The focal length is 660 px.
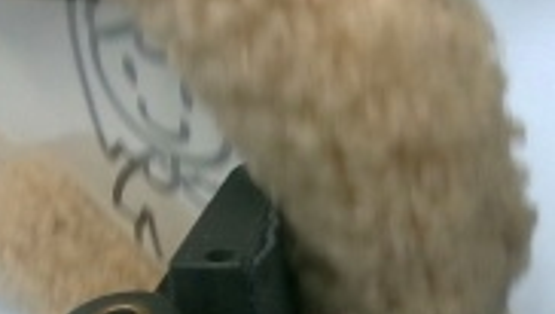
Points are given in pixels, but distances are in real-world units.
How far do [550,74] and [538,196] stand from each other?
0.05 m

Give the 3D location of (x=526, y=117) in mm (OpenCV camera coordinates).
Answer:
(76, -13, 195)

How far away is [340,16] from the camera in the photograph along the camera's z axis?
0.09m

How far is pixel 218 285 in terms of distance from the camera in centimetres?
8.0

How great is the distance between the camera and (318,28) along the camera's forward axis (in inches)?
3.40

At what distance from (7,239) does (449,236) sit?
128mm

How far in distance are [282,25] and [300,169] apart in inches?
0.71

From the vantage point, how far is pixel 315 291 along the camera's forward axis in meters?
0.10

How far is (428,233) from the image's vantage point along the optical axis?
89 millimetres

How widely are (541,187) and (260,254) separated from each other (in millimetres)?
121

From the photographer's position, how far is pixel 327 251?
92 millimetres

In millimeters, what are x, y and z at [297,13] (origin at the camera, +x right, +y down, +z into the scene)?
(3, -18, 87)

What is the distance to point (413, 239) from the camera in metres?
0.09

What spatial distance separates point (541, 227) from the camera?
0.555ft

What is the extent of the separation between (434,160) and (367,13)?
2.1 cm

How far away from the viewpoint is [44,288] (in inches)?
6.87

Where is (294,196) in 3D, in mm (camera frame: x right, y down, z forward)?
(3, 5, 91)

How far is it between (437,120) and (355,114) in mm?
11
